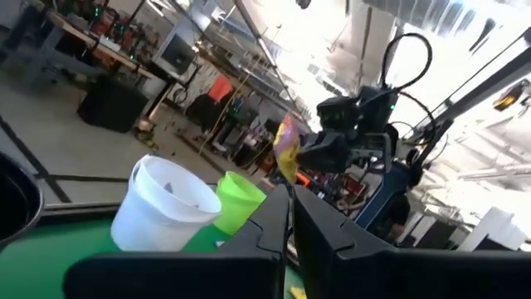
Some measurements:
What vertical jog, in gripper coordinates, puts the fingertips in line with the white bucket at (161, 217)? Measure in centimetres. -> down: 15.4
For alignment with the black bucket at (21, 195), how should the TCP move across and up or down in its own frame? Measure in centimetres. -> left: 20.9, down: 5.1
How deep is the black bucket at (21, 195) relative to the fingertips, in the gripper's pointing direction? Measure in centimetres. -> 9.2
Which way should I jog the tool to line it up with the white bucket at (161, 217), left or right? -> left
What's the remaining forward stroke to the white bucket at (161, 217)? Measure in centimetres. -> 21.7
